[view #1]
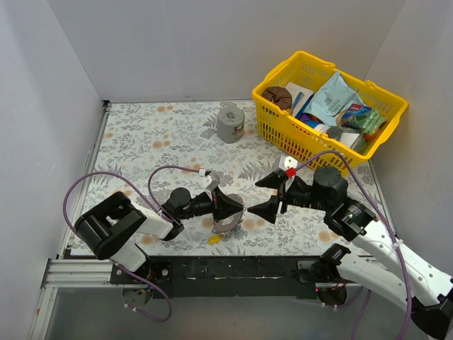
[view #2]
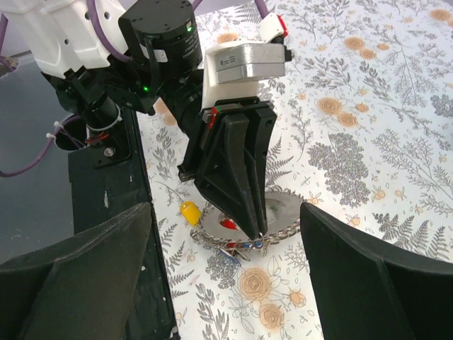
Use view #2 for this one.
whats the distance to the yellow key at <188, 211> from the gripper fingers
10.2 inches
